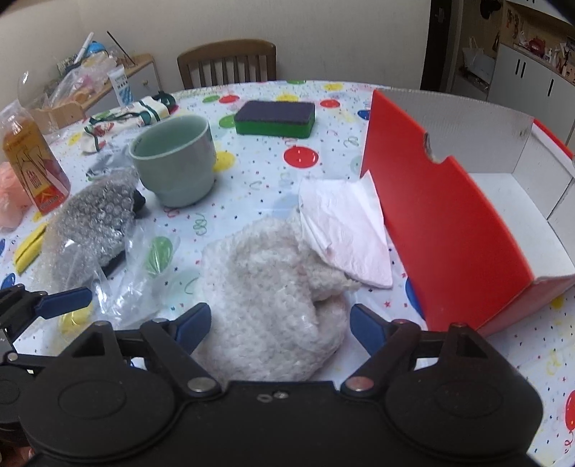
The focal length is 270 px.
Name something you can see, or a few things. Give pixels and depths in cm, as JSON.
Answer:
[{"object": "red box", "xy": [442, 223], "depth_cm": 14.4}, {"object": "fluffy white cloth", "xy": [262, 287], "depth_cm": 14.8}, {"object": "white tissue", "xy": [345, 226], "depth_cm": 22.1}]

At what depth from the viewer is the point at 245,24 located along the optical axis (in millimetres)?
812

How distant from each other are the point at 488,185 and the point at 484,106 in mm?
106

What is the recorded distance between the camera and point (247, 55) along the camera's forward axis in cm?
89.7

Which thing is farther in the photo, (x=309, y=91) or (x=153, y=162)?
(x=309, y=91)

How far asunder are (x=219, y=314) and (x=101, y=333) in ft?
0.263

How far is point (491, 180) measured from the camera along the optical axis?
271mm

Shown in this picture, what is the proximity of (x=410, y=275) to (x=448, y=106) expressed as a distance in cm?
18.1

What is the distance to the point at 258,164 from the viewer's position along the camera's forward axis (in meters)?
0.300

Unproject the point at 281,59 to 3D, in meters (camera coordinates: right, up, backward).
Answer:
(-0.003, 0.794, -0.949)

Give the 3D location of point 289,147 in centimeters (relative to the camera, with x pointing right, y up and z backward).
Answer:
(0.9, 12.2, -32.1)

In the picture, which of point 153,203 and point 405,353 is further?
point 153,203

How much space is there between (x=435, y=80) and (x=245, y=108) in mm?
2944

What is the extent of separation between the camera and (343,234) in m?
0.215

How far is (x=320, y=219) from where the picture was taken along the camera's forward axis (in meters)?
0.226

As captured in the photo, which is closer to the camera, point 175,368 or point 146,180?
point 175,368

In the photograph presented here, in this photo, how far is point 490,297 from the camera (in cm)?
10.3

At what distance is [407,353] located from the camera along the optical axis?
7.6cm
